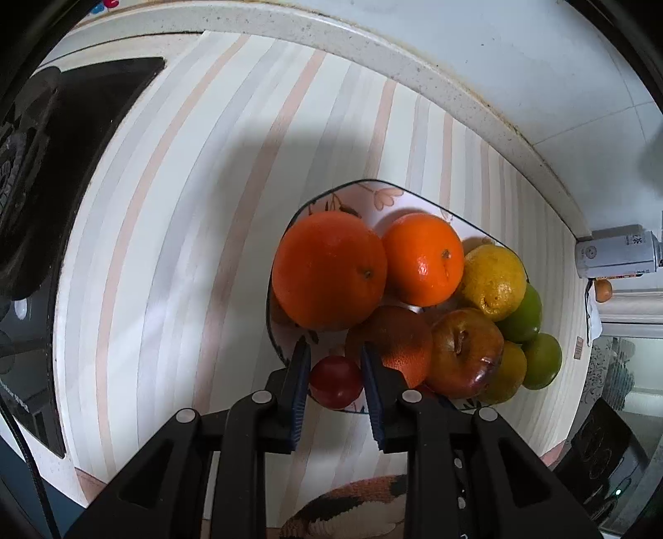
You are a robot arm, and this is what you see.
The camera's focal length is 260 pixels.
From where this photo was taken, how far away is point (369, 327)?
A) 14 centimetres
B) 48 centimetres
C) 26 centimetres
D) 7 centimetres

A

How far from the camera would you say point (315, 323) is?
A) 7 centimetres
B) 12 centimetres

B

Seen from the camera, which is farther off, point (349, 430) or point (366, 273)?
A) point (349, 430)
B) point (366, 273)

A

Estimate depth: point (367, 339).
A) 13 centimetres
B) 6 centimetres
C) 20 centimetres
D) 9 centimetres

A

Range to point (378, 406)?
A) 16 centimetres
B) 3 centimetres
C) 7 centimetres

C

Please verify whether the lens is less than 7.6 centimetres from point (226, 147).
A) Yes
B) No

B

